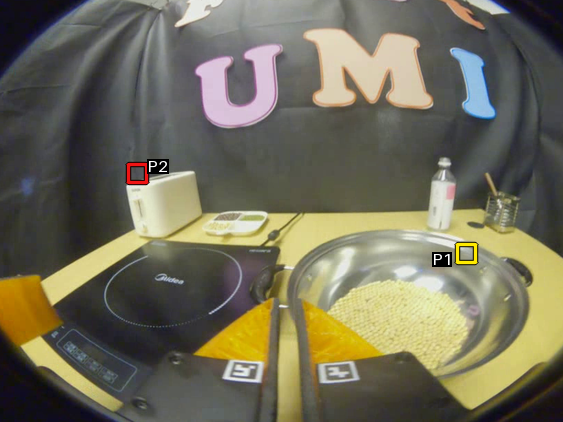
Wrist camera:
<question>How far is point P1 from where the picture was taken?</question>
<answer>22.1 centimetres</answer>
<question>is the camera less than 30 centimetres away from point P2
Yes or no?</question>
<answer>no</answer>
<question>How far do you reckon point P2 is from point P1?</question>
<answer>93.0 centimetres</answer>
